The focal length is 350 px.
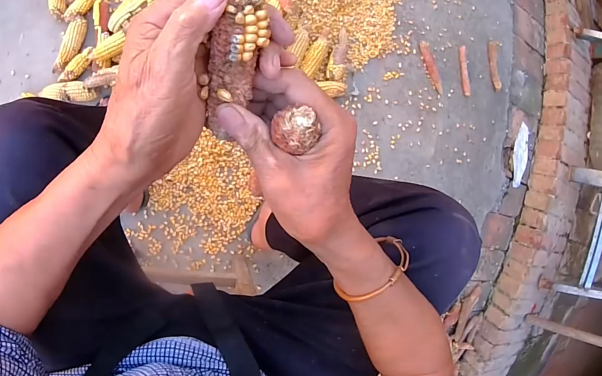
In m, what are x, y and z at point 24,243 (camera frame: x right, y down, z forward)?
(-0.184, 0.043, 0.184)

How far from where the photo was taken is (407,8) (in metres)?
0.784

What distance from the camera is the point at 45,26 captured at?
54.4cm

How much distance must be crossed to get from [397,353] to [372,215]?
16.4cm

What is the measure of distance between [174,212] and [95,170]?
0.568 meters

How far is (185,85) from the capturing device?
162 millimetres

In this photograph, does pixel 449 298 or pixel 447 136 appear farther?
pixel 447 136

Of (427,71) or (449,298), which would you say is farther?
(427,71)

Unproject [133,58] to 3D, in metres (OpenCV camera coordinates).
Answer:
(-0.082, -0.065, 0.154)

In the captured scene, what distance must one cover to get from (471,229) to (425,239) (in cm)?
5.6

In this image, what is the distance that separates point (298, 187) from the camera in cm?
21.8

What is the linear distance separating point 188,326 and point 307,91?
0.301m

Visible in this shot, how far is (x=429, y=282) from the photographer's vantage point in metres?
0.343

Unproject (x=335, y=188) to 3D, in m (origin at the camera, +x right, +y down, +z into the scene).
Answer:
(0.022, 0.000, 0.222)

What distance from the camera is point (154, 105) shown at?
0.158m

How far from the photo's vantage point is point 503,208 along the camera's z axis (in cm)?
101.8

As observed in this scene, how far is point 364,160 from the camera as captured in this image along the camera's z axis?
2.693 ft

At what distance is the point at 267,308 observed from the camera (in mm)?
422

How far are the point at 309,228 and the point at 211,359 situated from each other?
0.702ft

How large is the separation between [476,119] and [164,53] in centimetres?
95.3
